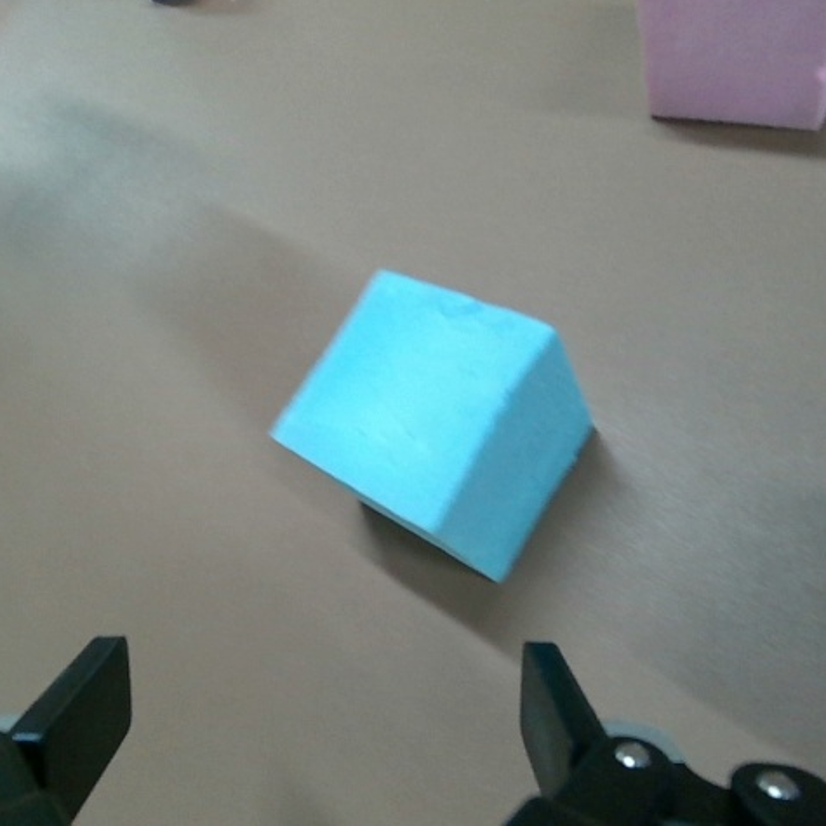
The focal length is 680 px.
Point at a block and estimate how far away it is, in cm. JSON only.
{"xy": [433, 418], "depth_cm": 17.4}
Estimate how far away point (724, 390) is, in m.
0.207
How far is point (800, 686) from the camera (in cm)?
16.8
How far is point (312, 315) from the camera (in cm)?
29.7
